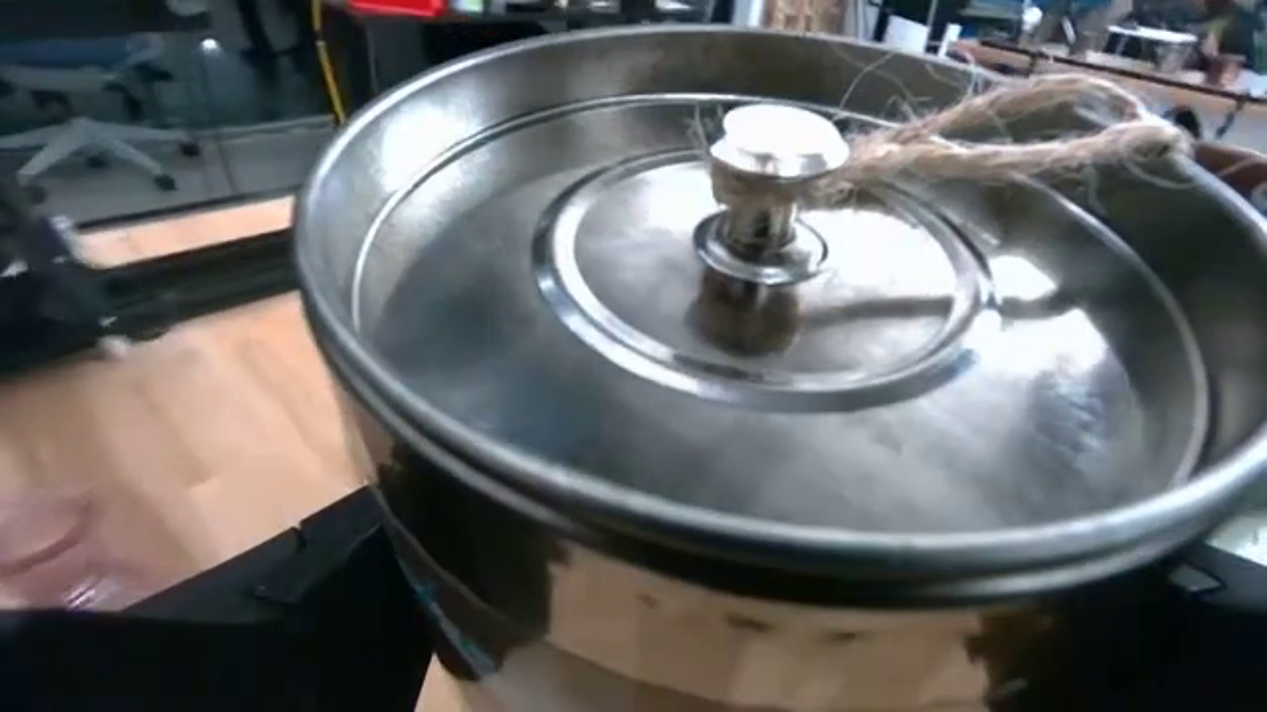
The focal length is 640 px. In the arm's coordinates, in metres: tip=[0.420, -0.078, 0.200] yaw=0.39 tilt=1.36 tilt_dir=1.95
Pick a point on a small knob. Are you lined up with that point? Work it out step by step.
Small knob: pixel (773, 149)
Going straight down, the gripper lands at: (709, 467)
Error right in the image: about 0.003 m
Error up in the image: about 0.003 m
Image right, in the arm's axes = (cos(yaw), sin(yaw)) = (cos(0.39), sin(0.39)) = (0.925, 0.380)
Image up, in the arm's axes = (-sin(yaw), cos(yaw)) = (-0.380, 0.925)
Move = error right * image right + error up * image up = 0.003 * (0.925, 0.380) + 0.003 * (-0.380, 0.925) = (0.002, 0.004) m
Target = tip + move = (0.420, -0.078) + (0.002, 0.004) = (0.422, -0.074) m
Length of the move = sqrt(0.002^2 + 0.004^2) = 0.004 m
Lined up (within 0.02 m)? 0.004 < 0.02, so yes
